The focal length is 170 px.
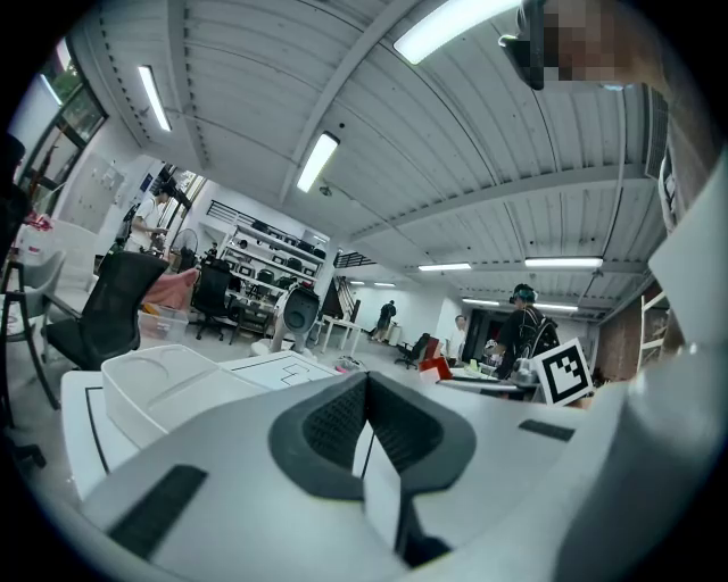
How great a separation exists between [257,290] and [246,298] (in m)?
0.79

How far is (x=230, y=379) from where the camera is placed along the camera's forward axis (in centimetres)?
25.4

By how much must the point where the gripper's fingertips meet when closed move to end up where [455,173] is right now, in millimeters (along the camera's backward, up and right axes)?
(-1537, 1417, 1057)

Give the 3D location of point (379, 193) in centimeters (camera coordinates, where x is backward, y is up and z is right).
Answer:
(-248.0, 150.2, 23.1)

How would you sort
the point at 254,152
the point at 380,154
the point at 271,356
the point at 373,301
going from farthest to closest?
the point at 373,301 > the point at 254,152 > the point at 380,154 > the point at 271,356

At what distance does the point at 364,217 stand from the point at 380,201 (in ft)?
2.25

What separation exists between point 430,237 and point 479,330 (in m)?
3.84

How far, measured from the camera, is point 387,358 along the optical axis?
471.1 cm

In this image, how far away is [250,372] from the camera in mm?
434

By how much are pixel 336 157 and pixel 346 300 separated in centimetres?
397.8

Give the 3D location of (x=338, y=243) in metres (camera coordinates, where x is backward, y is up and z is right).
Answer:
(-4.045, 1.105, -0.635)

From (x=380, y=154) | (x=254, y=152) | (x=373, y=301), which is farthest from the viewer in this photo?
(x=373, y=301)

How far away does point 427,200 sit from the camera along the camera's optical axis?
7.495ft

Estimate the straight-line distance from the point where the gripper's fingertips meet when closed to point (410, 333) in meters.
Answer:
5.19

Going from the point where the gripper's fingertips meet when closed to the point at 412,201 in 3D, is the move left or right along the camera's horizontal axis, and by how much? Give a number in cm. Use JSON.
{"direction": "right", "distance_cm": 72.2}

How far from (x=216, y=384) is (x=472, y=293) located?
240.38 inches

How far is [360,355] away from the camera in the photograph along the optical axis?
4.17 m

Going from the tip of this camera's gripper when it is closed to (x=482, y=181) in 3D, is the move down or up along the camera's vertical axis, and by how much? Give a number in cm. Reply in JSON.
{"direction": "up", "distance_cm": 132.2}

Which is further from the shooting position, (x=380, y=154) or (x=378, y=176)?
(x=378, y=176)

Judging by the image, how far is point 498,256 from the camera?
9.421 feet

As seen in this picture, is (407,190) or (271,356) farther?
(407,190)

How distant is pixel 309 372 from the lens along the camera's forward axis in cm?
60.8

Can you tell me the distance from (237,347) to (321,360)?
139.6 centimetres

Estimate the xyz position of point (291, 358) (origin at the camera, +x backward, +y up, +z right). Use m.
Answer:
(-0.675, -0.299, -0.313)

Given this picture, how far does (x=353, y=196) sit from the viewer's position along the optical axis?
106.95 inches

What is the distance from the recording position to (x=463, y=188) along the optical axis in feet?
5.92

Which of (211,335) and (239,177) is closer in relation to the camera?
(211,335)
